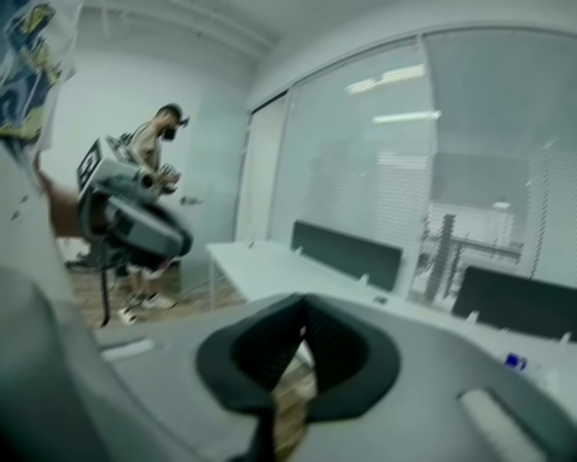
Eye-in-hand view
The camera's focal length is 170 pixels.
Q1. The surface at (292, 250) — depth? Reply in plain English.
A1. Estimated at 130.2 cm.

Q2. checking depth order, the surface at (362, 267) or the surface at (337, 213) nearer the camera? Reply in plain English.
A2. Looks like the surface at (362, 267).

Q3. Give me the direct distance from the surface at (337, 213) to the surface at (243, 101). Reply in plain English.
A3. Looks like 238.0 cm.

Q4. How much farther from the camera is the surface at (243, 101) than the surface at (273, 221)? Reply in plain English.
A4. Roughly 53.5 cm farther from the camera.

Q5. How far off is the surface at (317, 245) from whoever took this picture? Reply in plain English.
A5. Estimated at 111.4 cm.

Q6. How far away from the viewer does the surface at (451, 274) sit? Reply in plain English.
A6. Approximately 53.7 cm.

